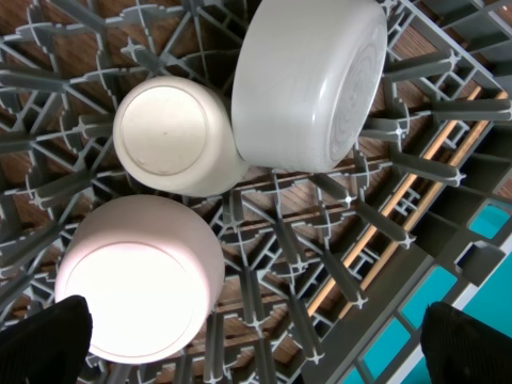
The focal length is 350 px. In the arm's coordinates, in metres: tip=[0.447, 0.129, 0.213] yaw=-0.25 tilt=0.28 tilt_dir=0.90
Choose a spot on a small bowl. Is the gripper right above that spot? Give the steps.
Small bowl: at (315, 44)
Where the gripper would land: (230, 186)
Error right in the image: about 0.036 m
Error up in the image: about 0.088 m
Image right, in the arm's axes = (cos(yaw), sin(yaw)) = (cos(-0.25), sin(-0.25)) = (0.969, -0.247)
Image up, in the arm's axes = (-sin(yaw), cos(yaw)) = (0.247, 0.969)
Move = error right * image right + error up * image up = 0.036 * (0.969, -0.247) + 0.088 * (0.247, 0.969) = (0.057, 0.076) m
Target = tip + move = (0.447, 0.129) + (0.057, 0.076) = (0.504, 0.205) m
Distance to move = sqrt(0.057^2 + 0.076^2) = 0.095 m
Lined up (within 0.02 m)? 0.095 >= 0.02, so no
